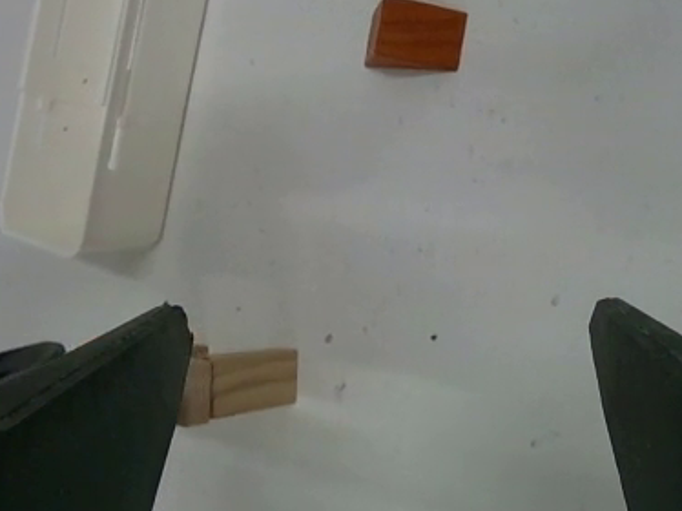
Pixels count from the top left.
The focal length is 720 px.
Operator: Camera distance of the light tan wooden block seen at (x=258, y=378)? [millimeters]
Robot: approximately 369 mm
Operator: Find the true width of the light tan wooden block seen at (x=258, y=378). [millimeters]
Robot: approximately 30 mm
